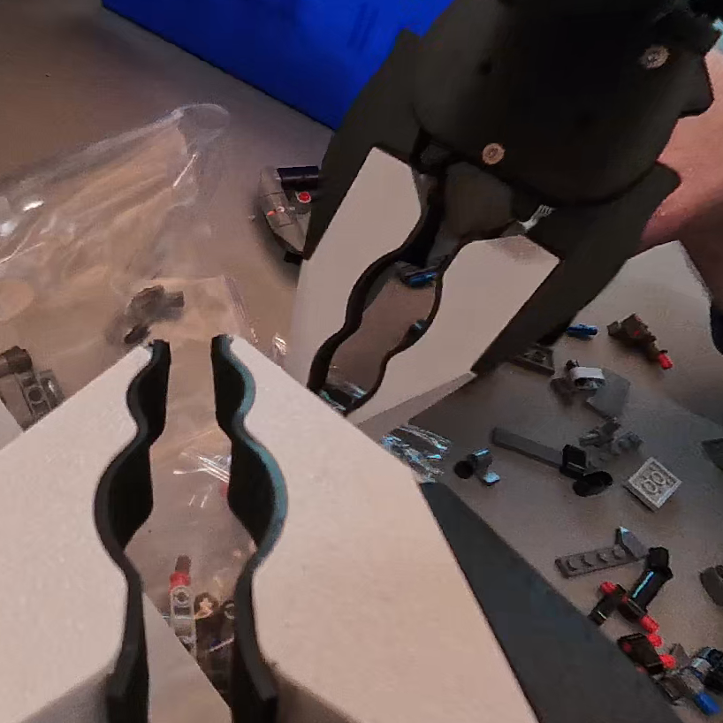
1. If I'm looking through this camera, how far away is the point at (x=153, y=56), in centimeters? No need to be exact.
The camera is 45 centimeters from the point at (x=153, y=56).
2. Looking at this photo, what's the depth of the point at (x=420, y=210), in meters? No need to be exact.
0.23 meters from the camera.
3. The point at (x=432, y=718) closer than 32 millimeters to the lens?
no
